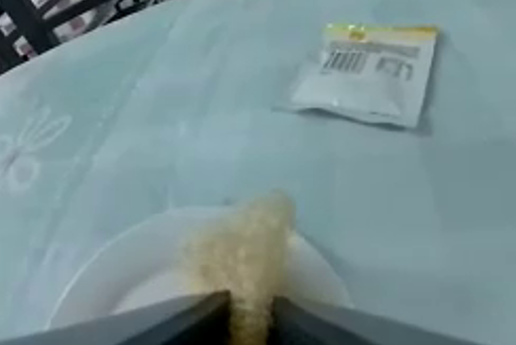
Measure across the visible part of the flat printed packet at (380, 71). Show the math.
Real size: about 7.9 cm
Edge pixels: (317, 59), (428, 80)
Apparent size = sqrt((428 - 317)^2 + (80 - 59)^2) = 113 px
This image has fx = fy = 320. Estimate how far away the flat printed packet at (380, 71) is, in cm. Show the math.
Distance = focal length * real size / apparent size = 320 * 7.9 / 113 = 22.4 cm
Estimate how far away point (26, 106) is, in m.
0.384
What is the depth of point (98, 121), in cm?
28.7
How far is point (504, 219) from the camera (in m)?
0.121
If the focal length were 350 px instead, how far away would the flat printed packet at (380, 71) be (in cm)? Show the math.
Distance = focal length * real size / apparent size = 350 * 7.9 / 113 = 24.5 cm
